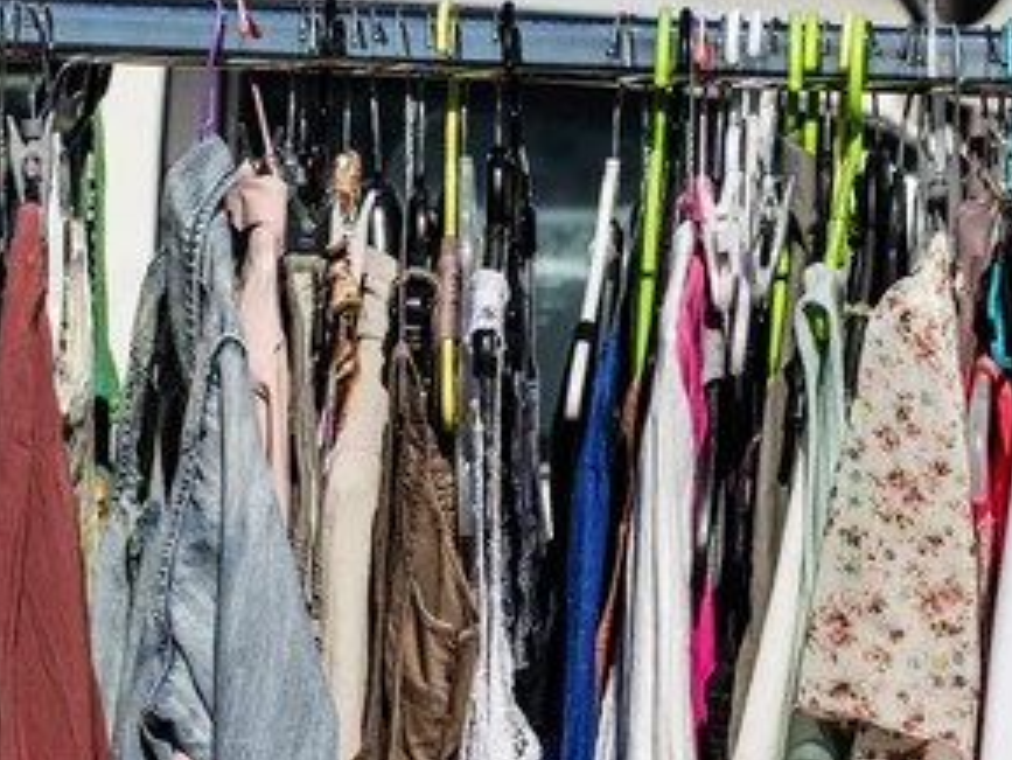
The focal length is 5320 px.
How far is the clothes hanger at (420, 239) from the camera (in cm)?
503.5
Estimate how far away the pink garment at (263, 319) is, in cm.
485.2
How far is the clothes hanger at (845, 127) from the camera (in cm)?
496.5
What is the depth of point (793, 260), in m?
4.988
